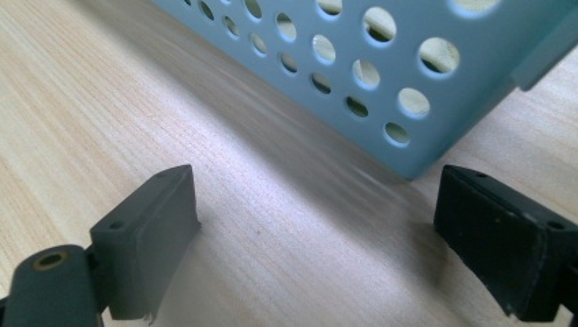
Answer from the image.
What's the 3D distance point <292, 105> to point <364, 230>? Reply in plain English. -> The segment joining point <292, 105> and point <364, 230> has a length of 6 cm.
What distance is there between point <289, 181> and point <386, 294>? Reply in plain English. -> The actual distance between point <289, 181> and point <386, 294> is close to 5 cm.
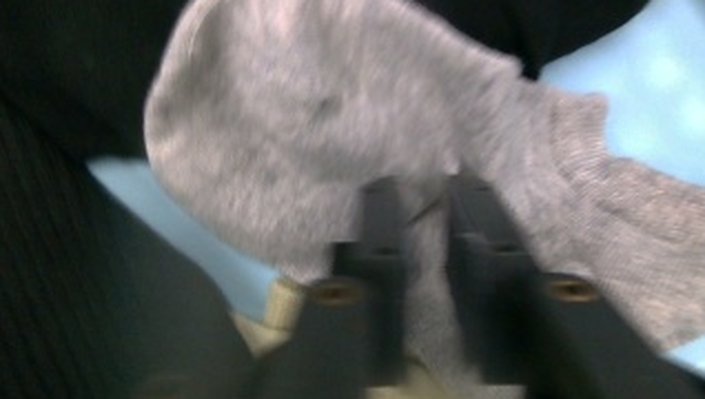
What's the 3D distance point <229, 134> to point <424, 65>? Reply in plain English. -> The segment joining point <229, 134> and point <424, 65> has a length of 4 cm.
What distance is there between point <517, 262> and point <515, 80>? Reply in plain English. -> The actual distance between point <517, 262> and point <515, 80> is close to 4 cm.
